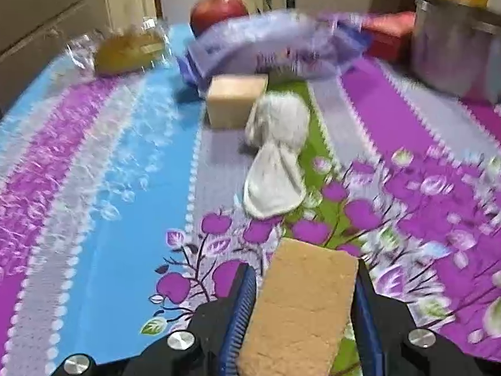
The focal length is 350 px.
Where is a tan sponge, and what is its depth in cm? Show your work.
Position in the image: (299, 321)
Edge pixels: (253, 307), (344, 334)
Span in the image = √((344 - 253)² + (334 - 307)²) = 95 px
True span ≈ 2.6 cm
Depth = focal length × true span / span in the image = 350 × 2.6 / 95 = 9.6 cm
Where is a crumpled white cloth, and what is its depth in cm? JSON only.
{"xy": [276, 148], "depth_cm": 23.5}
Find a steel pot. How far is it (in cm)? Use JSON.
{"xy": [465, 51], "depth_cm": 30.7}
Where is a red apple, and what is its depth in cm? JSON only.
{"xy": [219, 8], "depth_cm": 39.2}
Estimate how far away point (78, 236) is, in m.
0.195
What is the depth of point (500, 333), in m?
0.155
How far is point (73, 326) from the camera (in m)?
0.150
